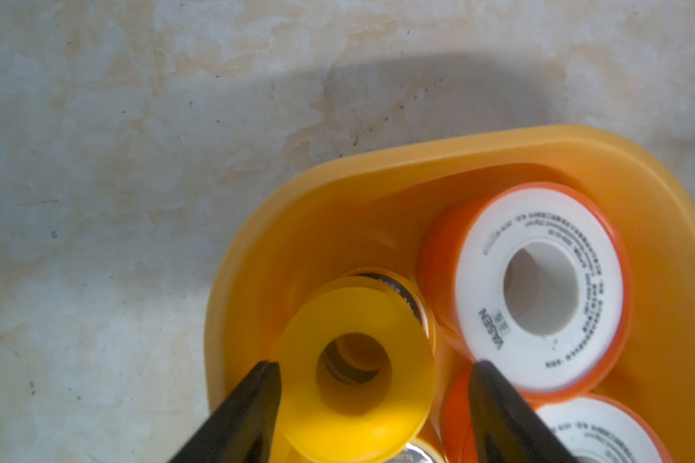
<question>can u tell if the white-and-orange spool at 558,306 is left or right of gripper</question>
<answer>Right, as far as I can tell.</answer>
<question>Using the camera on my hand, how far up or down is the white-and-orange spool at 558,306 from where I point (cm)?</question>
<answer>The white-and-orange spool at 558,306 is 0.1 cm up.</answer>
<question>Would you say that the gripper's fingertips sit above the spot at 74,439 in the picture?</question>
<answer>Yes.</answer>
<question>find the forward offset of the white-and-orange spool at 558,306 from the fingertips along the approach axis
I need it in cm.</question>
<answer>I'd say 2.6 cm.</answer>
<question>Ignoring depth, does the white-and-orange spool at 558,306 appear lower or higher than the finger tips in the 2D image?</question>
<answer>In the 2D image, the white-and-orange spool at 558,306 appears higher than the finger tips.</answer>
